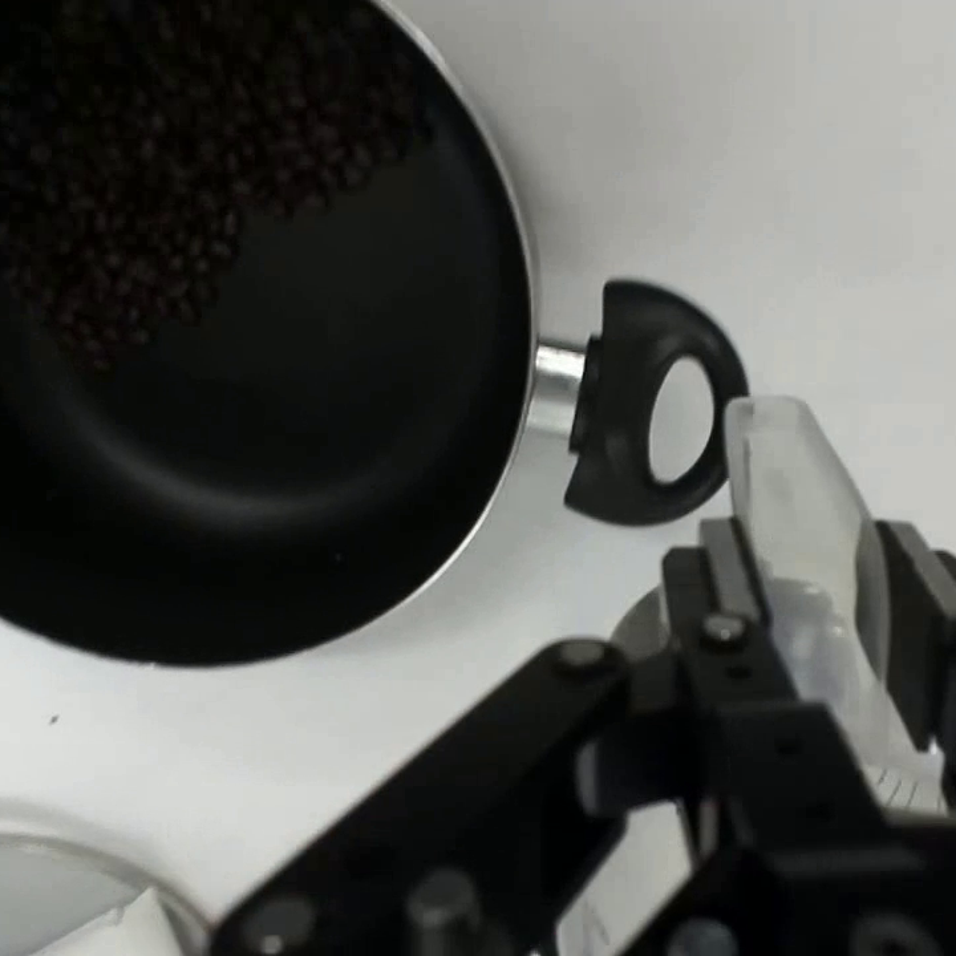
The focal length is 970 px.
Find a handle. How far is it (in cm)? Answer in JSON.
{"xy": [657, 329], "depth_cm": 32.8}
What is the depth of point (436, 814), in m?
0.09
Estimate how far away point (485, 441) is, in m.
0.40
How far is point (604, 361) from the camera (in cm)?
33.4
